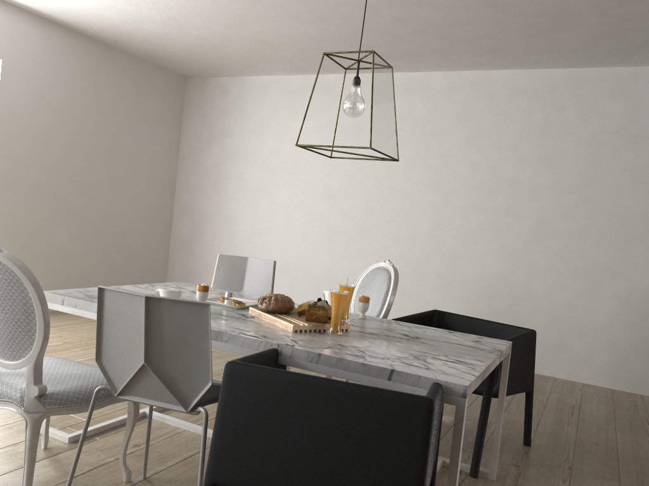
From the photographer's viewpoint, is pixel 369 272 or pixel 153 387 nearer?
pixel 153 387

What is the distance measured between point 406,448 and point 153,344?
746 millimetres

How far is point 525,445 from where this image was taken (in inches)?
109

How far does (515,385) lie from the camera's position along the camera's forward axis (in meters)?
2.55

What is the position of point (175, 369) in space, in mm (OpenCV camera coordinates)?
(-421, 360, 1593)

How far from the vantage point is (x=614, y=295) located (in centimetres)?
415

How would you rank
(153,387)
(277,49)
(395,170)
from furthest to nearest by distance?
(395,170), (277,49), (153,387)

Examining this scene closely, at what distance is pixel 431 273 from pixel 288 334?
2949mm

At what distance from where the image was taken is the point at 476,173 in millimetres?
4610

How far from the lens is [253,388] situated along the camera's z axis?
1485mm

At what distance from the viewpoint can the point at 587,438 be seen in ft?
9.81

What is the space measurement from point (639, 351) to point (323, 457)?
3519mm

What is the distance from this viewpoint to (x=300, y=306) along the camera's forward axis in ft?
7.37

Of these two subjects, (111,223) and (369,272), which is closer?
(369,272)

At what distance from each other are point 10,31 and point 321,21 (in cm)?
235

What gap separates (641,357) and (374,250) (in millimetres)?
2205

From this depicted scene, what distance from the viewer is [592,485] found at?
2388 mm

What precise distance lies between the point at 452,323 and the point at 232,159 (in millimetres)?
3419

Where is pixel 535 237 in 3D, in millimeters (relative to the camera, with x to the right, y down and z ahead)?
(1650, -42, 4400)

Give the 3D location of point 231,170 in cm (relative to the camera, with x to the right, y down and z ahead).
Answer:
(-94, -73, 569)

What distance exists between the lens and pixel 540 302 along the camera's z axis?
14.4ft

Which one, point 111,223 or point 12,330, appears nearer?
point 12,330

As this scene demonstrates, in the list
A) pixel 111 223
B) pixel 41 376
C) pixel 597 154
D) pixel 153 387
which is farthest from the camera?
pixel 111 223
